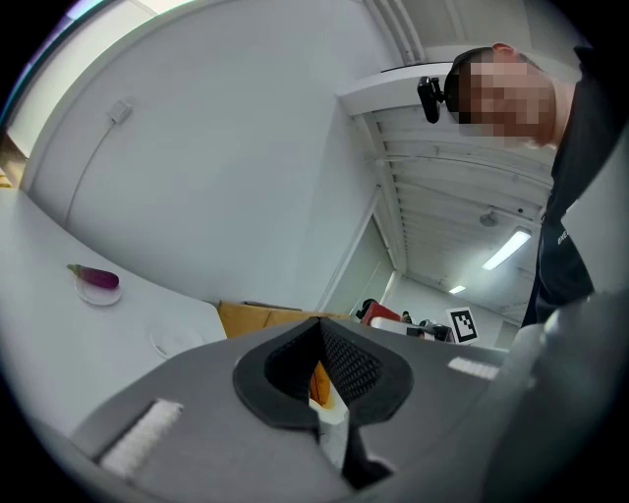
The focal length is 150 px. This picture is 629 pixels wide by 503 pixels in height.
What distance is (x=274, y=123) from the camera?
687 mm

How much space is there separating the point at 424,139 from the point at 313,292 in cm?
190.3

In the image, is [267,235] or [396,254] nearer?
[267,235]

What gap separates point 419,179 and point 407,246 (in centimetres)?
216.0

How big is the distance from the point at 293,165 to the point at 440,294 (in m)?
5.519

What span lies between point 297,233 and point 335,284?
851 millimetres

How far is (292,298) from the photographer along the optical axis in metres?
1.234

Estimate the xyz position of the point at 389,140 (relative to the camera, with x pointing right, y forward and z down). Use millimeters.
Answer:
(816, 1307, -1198)

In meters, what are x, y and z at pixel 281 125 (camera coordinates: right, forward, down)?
(-0.199, 0.717, -0.744)

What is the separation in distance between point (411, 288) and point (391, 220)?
334.3 centimetres

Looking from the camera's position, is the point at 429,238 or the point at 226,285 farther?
the point at 429,238

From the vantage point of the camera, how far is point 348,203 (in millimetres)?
1420

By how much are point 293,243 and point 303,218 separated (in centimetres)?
19.4

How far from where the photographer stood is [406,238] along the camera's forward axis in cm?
306.3

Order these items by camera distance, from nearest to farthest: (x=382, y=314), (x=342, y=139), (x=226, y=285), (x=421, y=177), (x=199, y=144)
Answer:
(x=382, y=314) < (x=199, y=144) < (x=226, y=285) < (x=342, y=139) < (x=421, y=177)

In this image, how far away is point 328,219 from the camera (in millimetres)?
1282

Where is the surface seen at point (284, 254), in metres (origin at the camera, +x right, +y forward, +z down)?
(-0.217, 1.040, 0.034)

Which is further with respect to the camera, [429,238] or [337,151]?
[429,238]

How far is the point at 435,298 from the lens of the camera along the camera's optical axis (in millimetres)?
3897

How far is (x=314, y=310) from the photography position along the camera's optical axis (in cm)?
155.4

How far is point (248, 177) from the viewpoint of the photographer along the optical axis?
0.705m

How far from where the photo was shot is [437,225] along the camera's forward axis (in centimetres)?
207.0

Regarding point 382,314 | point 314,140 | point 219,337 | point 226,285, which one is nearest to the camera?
point 382,314
